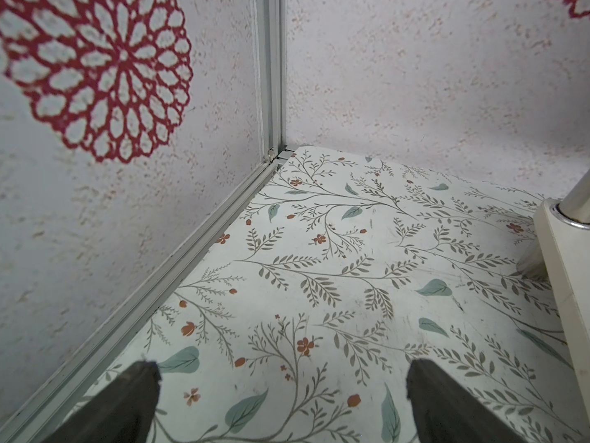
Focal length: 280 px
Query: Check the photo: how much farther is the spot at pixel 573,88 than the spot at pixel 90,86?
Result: 0.110 meters
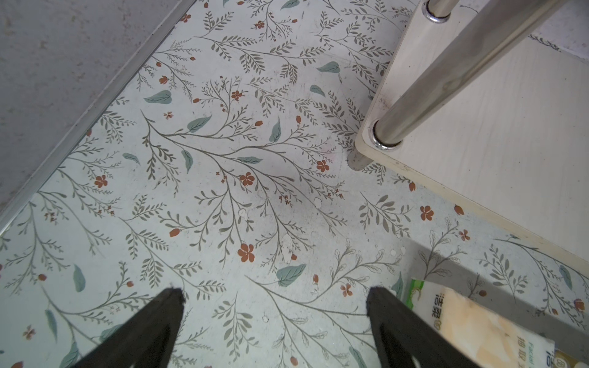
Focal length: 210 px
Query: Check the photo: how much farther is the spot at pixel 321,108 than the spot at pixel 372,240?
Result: 0.039 meters
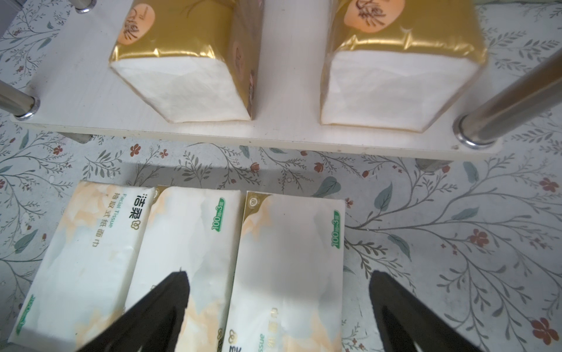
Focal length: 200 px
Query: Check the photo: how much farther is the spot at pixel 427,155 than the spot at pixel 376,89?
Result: 0.038 meters
